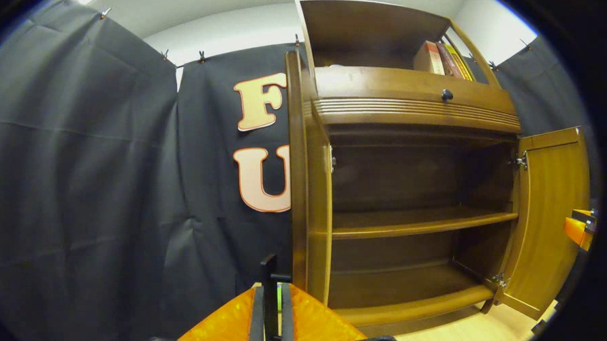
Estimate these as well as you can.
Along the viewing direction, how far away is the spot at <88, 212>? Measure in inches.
~15.9 inches
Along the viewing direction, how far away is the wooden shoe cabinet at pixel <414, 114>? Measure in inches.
~15.5 inches
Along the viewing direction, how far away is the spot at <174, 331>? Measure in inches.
~22.2 inches
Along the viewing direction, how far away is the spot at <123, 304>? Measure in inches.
~16.0 inches
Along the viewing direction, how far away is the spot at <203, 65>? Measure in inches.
~43.0 inches
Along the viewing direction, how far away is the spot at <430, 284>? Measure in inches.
~23.7 inches
